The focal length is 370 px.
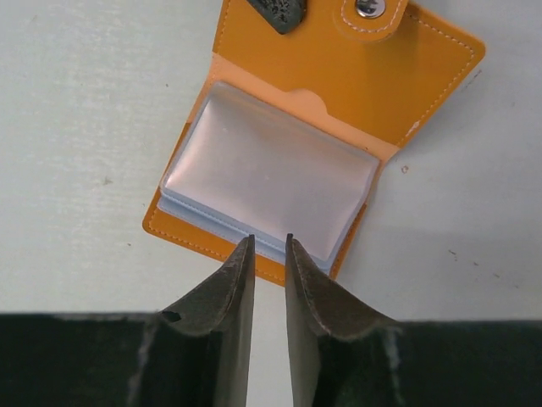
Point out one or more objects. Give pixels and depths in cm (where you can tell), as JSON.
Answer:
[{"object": "open card holder", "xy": [351, 76], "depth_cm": 15.8}, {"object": "snap", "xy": [370, 7]}]

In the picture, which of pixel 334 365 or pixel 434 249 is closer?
pixel 334 365

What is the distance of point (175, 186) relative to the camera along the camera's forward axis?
17.3cm

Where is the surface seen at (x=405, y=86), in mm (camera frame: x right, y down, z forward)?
(57, -50, 155)

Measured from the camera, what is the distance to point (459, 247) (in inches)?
8.19

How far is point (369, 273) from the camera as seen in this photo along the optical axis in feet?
0.687

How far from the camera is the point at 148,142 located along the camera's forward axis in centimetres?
19.4

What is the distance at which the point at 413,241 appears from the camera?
0.678 feet

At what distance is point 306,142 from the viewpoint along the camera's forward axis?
0.181 meters

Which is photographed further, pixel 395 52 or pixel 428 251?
pixel 428 251

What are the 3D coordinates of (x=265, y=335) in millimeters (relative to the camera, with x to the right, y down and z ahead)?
(-3, 77, 214)

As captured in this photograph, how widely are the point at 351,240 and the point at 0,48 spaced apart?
0.209 metres

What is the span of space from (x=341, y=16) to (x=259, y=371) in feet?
0.631

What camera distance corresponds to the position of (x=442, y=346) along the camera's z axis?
32mm

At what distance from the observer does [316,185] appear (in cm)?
18.1

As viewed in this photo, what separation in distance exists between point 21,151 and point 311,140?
0.153 meters

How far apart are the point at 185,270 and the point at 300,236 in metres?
0.071
